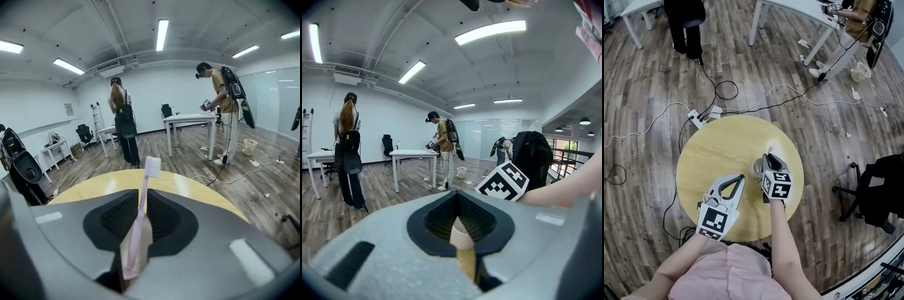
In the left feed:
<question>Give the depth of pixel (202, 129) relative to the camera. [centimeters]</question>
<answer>307.8 cm</answer>
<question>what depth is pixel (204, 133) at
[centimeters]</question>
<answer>262.8 cm</answer>
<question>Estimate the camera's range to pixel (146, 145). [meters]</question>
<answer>2.510 m</answer>
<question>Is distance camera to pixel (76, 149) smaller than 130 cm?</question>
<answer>no</answer>
